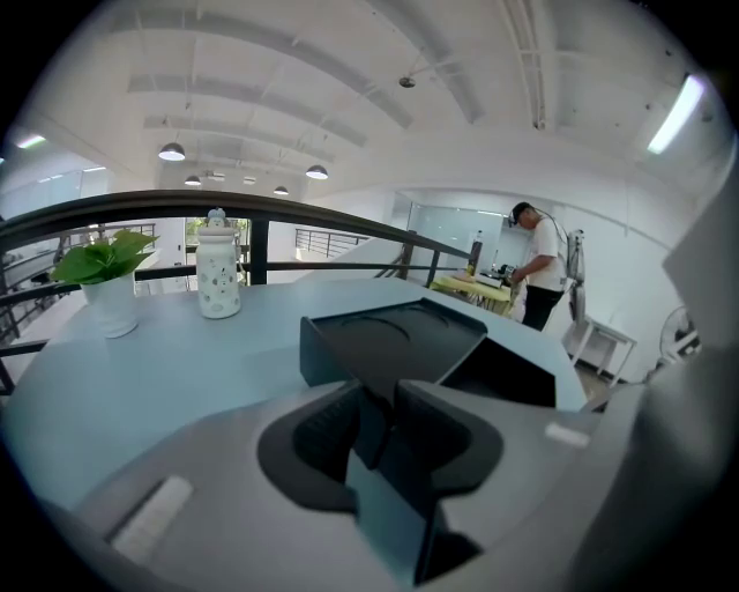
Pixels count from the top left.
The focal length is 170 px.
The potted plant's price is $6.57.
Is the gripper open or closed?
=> Nearly closed
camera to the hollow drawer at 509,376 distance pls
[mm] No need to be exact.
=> Approx. 220 mm
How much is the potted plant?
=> The potted plant costs $6.57.
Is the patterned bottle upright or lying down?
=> Standing upright
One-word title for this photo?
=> Workspace
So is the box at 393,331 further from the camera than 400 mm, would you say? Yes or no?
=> No
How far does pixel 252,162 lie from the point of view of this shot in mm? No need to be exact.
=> Approx. 4027 mm
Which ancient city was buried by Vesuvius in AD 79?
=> Pompeii was buried by the eruption of Vesuvius in AD 79.
